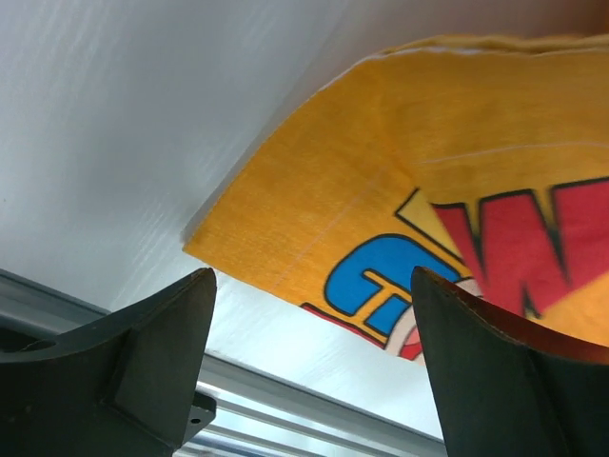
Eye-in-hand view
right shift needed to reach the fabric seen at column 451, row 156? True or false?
true
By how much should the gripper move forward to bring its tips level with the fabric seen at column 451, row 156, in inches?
1.1 inches
